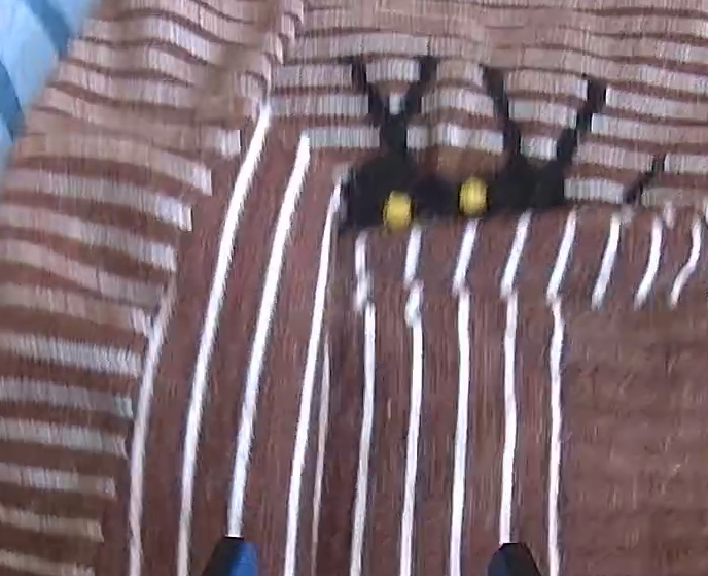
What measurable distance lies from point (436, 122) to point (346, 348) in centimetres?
7.8

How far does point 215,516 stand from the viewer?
0.516 feet

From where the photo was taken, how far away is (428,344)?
173 mm

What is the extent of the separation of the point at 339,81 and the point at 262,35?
0.122 feet

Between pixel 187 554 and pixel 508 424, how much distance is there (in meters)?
0.09

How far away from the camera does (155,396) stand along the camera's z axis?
6.63 inches

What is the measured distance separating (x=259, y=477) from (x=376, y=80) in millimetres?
130

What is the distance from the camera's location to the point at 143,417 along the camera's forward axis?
167 mm

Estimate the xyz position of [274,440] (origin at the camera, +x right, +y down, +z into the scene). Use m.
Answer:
(-0.021, 0.040, 0.165)

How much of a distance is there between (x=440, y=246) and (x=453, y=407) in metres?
0.05

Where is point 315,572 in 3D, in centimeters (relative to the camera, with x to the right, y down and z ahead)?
(-1.0, 7.5, 15.6)

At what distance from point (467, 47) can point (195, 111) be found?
94 mm

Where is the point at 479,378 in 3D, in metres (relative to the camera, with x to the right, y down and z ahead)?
(0.034, 0.024, 0.168)

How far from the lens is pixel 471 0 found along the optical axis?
21.1 cm

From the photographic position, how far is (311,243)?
0.610ft

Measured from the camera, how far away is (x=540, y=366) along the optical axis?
0.17 meters

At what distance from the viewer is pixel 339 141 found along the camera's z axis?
0.20 metres

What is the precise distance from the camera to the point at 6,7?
0.26 m
